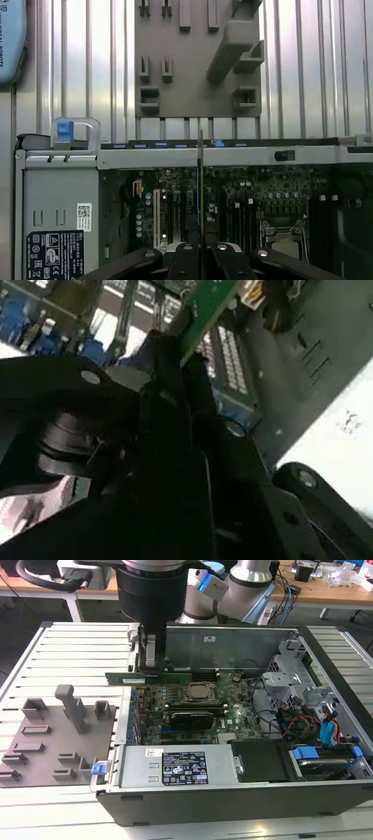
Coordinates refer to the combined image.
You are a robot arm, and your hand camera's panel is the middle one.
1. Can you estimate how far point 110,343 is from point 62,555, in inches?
Around 7.5 in
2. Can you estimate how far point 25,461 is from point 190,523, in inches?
Around 1.6 in
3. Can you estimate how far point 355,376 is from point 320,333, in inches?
Around 2.0 in
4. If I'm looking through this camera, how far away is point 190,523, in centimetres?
Around 8.2 cm
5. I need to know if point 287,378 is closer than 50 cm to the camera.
Yes
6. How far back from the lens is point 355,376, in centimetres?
Around 22.3 cm
